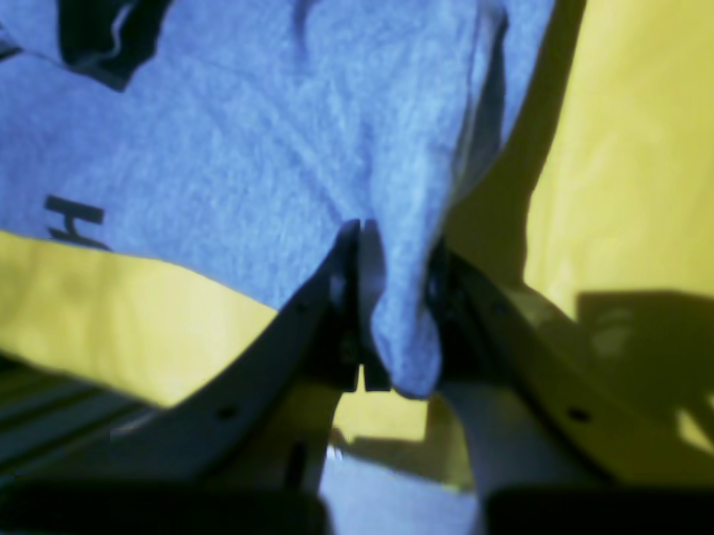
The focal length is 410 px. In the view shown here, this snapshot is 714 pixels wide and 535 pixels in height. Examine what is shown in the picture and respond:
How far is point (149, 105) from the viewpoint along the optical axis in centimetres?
18.1

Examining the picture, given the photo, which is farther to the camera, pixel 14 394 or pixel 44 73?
pixel 14 394

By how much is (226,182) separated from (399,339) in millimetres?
109

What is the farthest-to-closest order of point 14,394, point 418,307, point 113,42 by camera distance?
point 14,394 > point 113,42 > point 418,307

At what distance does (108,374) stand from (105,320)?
26 millimetres

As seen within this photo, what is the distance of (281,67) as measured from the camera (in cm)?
15.2

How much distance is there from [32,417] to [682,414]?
0.340 meters

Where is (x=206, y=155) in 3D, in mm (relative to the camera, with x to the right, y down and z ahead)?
(-60, -45, 171)

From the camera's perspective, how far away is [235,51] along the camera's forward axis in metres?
0.161

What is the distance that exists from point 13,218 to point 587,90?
25.1cm

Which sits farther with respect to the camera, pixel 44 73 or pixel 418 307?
pixel 44 73

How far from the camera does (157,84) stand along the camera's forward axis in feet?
0.588

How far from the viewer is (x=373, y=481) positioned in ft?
0.555

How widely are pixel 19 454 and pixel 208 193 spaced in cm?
21.6

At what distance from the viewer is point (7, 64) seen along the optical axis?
19.8cm

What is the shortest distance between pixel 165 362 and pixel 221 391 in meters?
0.151

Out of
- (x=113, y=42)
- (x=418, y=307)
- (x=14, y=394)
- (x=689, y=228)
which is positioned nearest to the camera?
(x=418, y=307)

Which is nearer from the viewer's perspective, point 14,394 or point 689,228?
point 689,228

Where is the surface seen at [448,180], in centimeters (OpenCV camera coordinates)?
(2.3, -2.1, 9.8)

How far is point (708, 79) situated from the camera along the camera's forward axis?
0.123 metres

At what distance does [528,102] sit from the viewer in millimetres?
141

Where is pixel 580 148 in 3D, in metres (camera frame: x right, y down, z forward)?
(0.079, -0.042, 0.136)

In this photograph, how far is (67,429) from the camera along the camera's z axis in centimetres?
27.5
